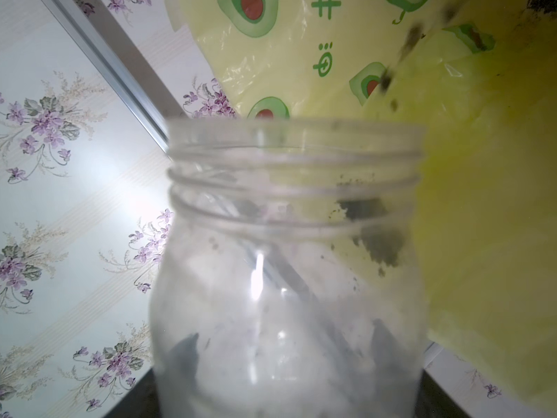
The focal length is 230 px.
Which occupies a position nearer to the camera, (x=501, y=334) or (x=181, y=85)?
(x=501, y=334)

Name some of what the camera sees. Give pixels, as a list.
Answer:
- uncapped clear jar [294,232]

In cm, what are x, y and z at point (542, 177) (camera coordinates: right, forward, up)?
(14.5, 12.2, 1.6)

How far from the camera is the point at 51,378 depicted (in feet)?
1.35

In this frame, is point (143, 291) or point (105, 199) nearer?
point (105, 199)

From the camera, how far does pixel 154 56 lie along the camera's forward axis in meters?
0.37

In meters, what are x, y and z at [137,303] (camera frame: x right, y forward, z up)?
(-0.246, 0.424, -0.155)

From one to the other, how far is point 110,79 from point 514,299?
1.451 ft

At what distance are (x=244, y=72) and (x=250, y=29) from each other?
0.03m

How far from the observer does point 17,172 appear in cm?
35.6

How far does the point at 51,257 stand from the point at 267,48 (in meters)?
0.45

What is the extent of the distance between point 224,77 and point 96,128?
293 millimetres

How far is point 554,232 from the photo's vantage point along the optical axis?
10.3 centimetres

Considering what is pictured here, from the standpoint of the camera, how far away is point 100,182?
38.1cm

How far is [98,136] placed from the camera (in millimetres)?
369

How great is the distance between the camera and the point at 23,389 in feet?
1.33

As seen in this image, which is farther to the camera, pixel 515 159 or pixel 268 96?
pixel 268 96

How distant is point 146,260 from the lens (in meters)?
0.41
